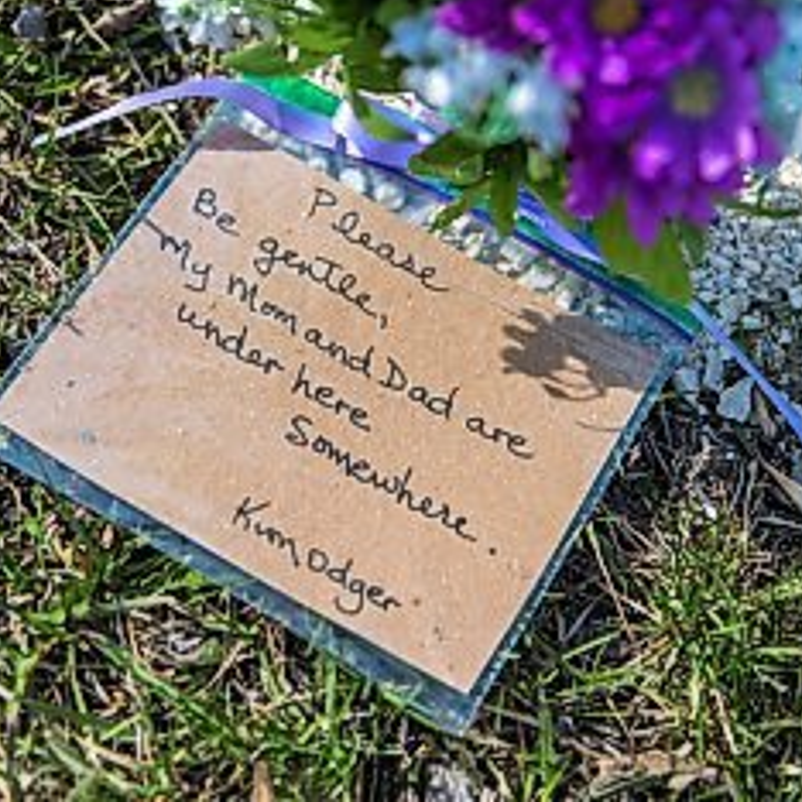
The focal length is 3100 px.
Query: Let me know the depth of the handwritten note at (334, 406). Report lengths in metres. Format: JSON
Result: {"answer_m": 0.869}
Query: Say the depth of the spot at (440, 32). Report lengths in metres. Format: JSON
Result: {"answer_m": 0.717}
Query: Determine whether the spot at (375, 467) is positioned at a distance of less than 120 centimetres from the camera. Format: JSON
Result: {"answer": true}
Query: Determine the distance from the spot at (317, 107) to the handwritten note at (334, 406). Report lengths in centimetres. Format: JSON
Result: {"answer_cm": 9.0}
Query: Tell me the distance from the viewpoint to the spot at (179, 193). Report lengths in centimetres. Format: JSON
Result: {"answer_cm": 89.7}
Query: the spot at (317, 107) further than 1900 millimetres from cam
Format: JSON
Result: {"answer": false}
